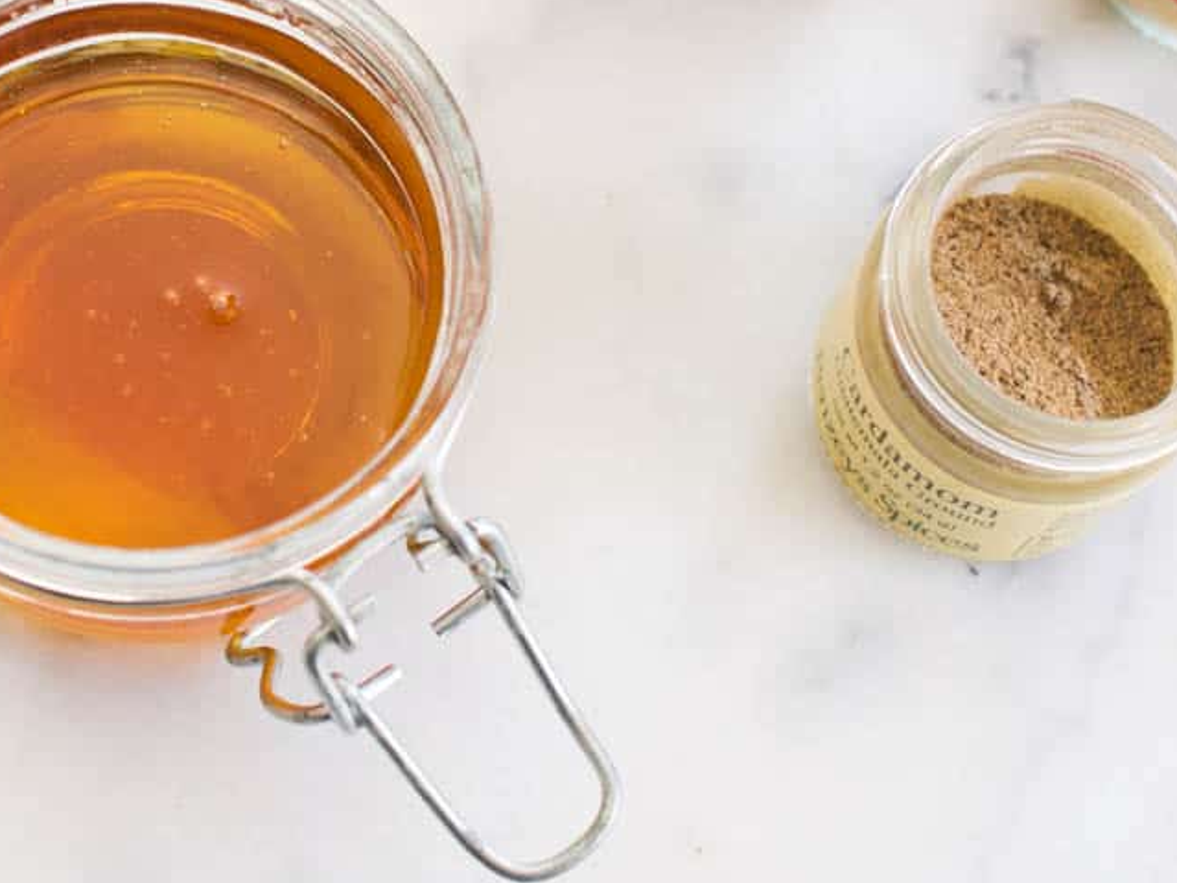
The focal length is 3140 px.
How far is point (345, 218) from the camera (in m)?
0.455
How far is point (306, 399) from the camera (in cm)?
44.0
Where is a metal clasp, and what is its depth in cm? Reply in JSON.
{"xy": [361, 692], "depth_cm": 41.9}
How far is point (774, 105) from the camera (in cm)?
50.0
